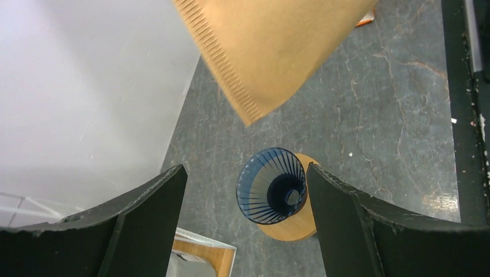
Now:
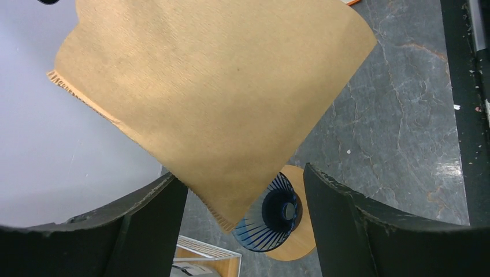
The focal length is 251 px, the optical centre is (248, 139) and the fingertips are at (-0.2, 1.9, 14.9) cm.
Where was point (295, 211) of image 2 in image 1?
[301, 195]
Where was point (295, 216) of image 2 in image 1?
[300, 199]
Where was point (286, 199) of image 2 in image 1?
[292, 186]
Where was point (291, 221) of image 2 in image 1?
[293, 205]
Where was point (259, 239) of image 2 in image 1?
[260, 213]
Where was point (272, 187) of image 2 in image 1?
[281, 171]
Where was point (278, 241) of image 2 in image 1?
[278, 218]
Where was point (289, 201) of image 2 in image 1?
[295, 188]
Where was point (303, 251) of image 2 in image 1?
[303, 232]
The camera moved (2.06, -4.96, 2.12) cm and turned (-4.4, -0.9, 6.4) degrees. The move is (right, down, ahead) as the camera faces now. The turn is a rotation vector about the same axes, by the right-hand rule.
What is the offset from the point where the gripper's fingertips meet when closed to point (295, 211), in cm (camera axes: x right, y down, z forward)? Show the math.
In image 1: (301, 195)
Lens distortion: small
Corrected for the turn = (301, 195) rotated by (4.4, 0.9, -6.4) degrees = (309, 169)
Disparity in y = 169 - 211 = -42 px
Pixels from centre = 169 - 139 = 30 px
Depth = (focal length * move down - pixels from centre * move ahead) / disparity = (251 * (-4.96) - 30 * 2.12) / (-42) = (-1244.96 - 63.6) / (-42) = -1308.56 / (-42) = 31.2 cm
Right of the camera = (x - centre x) * depth / focal length = (295 - 248) * 31.2 / 251 = 5.8 cm
Down from the camera = (y - centre y) * depth / focal length = (211 - 139) * 31.2 / 251 = 8.9 cm
Offset = (right, down, depth) - fingertips = (5.8, 8.9, 31.2) - (-0.2, 1.9, 14.9) = (6.0, 7.0, 16.3) cm
Between the fingers? no
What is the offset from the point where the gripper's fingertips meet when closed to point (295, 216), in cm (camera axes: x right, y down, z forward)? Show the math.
In image 1: (300, 199)
Lens distortion: small
Corrected for the turn = (300, 199) rotated by (4.4, 0.9, -6.4) degrees = (309, 173)
Disparity in y = 173 - 216 = -43 px
Pixels from centre = 173 - 139 = 34 px
Depth = (focal length * move down - pixels from centre * move ahead) / disparity = (251 * (-4.96) - 34 * 2.12) / (-43) = (-1244.96 - 72.08) / (-43) = -1317.04 / (-43) = 30.6 cm
Right of the camera = (x - centre x) * depth / focal length = (295 - 248) * 30.6 / 251 = 5.7 cm
Down from the camera = (y - centre y) * depth / focal length = (216 - 139) * 30.6 / 251 = 9.4 cm
Offset = (right, down, depth) - fingertips = (5.7, 9.4, 30.6) - (-0.2, 1.9, 14.9) = (5.9, 7.5, 15.7) cm
Between the fingers? no
